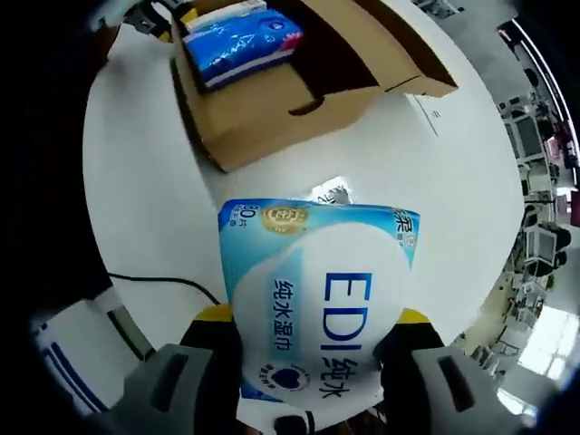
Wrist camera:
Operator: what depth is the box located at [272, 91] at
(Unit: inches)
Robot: 7.8 in
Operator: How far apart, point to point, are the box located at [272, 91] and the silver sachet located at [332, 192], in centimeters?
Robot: 15.0 cm
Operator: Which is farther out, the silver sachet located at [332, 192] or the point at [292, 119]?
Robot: the silver sachet located at [332, 192]
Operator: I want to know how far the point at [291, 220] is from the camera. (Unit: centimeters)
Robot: 6.8 cm
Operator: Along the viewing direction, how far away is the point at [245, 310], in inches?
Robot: 2.6 in
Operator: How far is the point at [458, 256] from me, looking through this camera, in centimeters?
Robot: 26.5 cm
